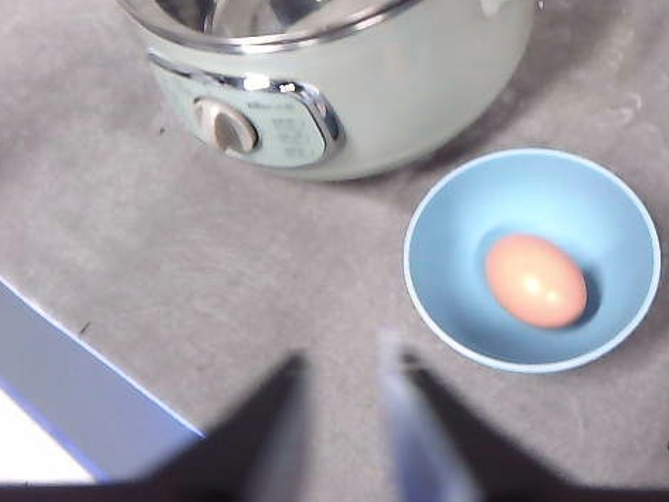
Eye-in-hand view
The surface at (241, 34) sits 44.9 centimetres from the camera.
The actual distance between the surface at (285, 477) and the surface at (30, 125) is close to 50.9 centimetres.
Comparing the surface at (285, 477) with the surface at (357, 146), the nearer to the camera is the surface at (285, 477).
